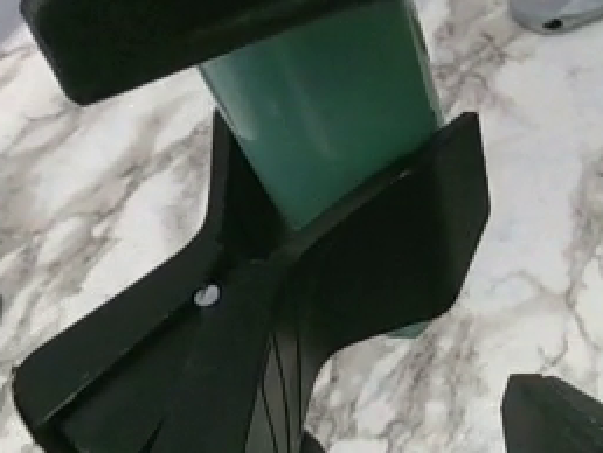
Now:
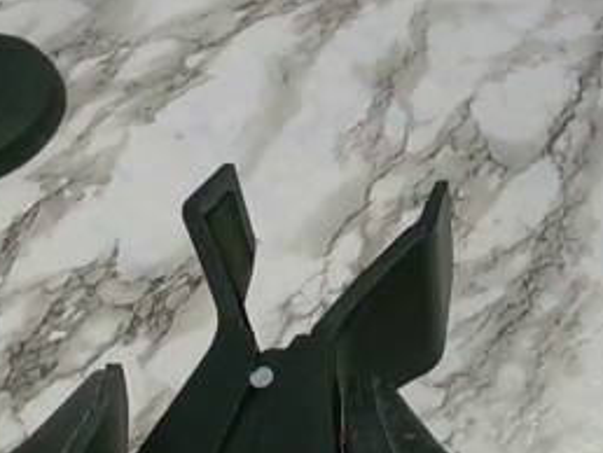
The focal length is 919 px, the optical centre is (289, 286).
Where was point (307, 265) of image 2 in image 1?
hidden
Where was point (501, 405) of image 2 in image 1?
[434, 436]
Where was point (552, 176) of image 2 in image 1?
hidden
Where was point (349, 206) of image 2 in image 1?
hidden
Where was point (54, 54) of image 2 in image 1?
out of view
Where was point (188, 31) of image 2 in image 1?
[87, 206]
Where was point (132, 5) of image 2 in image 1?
[32, 197]
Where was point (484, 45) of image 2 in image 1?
hidden
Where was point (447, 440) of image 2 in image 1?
out of view
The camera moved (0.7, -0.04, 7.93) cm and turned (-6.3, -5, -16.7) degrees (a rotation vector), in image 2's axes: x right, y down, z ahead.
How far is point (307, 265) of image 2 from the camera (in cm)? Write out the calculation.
Match in image 1: hidden, so can't triangulate
Depth by eye ≈ 43.3 cm
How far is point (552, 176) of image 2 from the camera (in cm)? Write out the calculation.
Match in image 1: hidden, so can't triangulate
Depth by eye ≈ 44.9 cm
